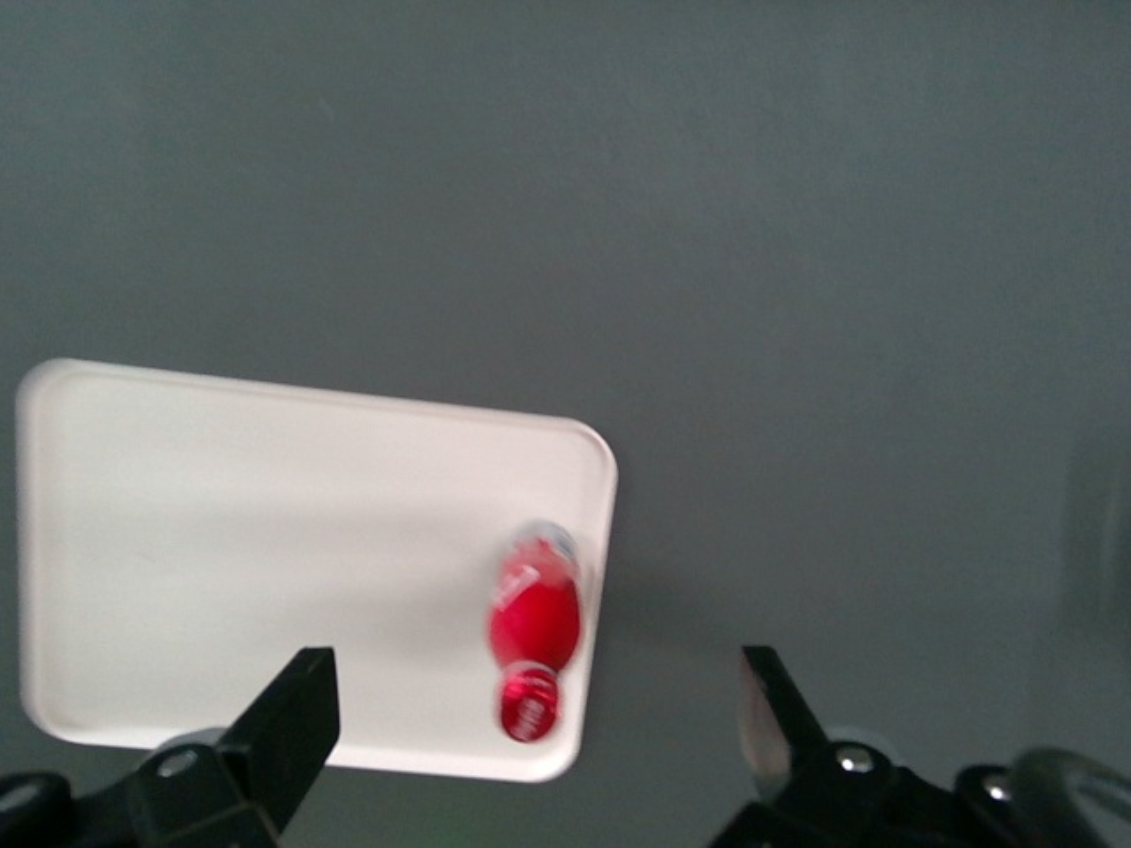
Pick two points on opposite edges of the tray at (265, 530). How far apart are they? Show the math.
Real size: about 37.6 cm
Edge pixels: (19, 545), (597, 614)
Size in the image = sqrt((597 - 19)^2 + (614 - 545)^2) = 582 px
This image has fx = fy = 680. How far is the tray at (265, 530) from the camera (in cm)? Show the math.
Distance from the camera = focal length * real size / size in the image = 680 * 37.6 / 582 = 43.9 cm
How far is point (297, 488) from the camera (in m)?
0.44
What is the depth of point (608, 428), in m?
0.45
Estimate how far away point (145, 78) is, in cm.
38.7
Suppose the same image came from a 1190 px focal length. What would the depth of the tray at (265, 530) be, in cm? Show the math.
Distance from the camera = focal length * real size / size in the image = 1190 * 37.6 / 582 = 76.9 cm
